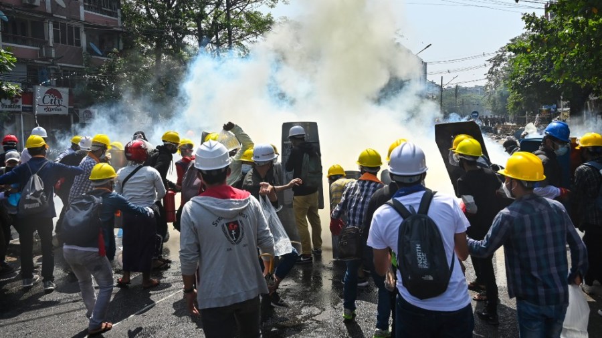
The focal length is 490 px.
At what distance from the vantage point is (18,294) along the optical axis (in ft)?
19.5

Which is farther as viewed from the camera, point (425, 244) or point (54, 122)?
point (54, 122)

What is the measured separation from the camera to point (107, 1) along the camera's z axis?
3394 cm

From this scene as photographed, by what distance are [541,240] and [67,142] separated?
30.5 m

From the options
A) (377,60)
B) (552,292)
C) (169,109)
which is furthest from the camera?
(169,109)

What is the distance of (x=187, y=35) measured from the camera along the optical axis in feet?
92.9

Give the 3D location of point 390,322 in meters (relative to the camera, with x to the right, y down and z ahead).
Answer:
(0.89, 1.52, 4.87)

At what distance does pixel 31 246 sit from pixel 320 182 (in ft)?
12.9

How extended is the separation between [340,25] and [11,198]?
618 inches

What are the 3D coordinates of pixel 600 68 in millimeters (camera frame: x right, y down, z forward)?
(5576, -1871, 9117)

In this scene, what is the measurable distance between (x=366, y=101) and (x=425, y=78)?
28069 millimetres

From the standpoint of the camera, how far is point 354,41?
20625 mm

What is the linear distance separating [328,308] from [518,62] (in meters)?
11.5

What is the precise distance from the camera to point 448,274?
2541mm

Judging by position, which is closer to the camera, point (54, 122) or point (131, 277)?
point (131, 277)

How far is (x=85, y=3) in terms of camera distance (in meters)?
32.8

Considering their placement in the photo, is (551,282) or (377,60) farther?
(377,60)

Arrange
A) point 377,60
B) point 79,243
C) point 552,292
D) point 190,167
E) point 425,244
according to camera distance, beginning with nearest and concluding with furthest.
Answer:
point 425,244, point 552,292, point 79,243, point 190,167, point 377,60

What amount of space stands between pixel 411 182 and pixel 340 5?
60.2 feet

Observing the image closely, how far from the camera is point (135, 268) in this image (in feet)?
19.2

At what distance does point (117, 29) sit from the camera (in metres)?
33.1

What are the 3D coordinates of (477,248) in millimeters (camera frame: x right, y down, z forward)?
(1120, 508, 3117)

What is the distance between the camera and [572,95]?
2292 cm
